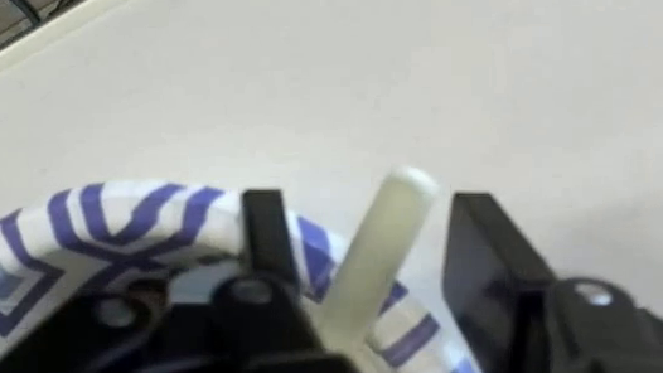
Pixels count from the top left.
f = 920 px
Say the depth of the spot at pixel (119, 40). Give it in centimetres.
21.6 centimetres.

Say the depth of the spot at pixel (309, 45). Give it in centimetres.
20.4 centimetres.

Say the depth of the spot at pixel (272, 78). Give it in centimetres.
20.8 centimetres.

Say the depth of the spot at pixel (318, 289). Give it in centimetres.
18.6 centimetres.

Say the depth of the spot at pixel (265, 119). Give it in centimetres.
21.0 centimetres.

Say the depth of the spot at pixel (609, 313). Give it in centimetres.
13.1 centimetres.

